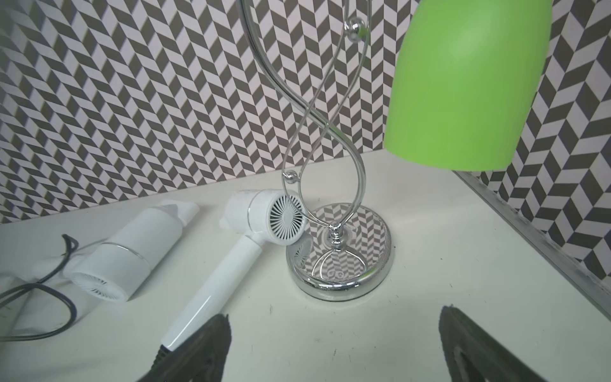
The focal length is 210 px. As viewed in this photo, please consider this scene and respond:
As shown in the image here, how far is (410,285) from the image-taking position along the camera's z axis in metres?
0.24

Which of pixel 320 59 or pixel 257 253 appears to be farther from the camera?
pixel 320 59

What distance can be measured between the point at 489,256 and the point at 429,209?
94mm

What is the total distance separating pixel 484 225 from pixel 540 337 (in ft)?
0.44

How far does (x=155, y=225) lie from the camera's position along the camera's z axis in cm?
30.8

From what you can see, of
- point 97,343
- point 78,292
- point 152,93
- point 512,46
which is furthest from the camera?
point 152,93

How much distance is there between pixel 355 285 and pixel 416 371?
0.08 meters

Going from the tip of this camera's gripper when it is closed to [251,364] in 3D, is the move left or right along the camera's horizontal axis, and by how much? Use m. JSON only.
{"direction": "left", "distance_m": 0.066}

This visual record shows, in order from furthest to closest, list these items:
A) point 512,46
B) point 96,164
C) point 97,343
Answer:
point 96,164
point 97,343
point 512,46

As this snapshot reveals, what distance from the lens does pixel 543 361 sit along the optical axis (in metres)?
0.18

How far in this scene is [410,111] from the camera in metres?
0.14

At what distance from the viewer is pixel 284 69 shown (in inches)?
16.77

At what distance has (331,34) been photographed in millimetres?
405

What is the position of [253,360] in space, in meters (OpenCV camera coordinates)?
(-0.060, 0.146, 0.204)

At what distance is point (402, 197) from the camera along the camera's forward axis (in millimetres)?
355

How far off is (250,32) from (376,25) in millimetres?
361

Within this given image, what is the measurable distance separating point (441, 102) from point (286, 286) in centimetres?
22.9

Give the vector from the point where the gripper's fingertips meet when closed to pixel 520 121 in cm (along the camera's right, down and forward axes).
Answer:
(10.7, -9.0, 2.3)

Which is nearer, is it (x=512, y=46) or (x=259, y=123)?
(x=512, y=46)

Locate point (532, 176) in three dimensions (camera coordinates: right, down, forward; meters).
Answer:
(0.332, -0.030, 0.326)

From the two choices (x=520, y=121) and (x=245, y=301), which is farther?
(x=245, y=301)

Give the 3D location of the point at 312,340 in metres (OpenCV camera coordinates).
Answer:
(-0.003, 0.132, 0.211)

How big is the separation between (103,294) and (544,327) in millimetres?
486

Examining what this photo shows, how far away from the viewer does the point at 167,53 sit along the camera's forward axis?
1.277 ft

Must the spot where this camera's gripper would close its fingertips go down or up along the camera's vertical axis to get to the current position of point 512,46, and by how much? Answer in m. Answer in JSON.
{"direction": "up", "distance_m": 0.119}

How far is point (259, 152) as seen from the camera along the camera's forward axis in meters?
0.50

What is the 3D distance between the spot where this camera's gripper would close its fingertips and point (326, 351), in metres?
0.14
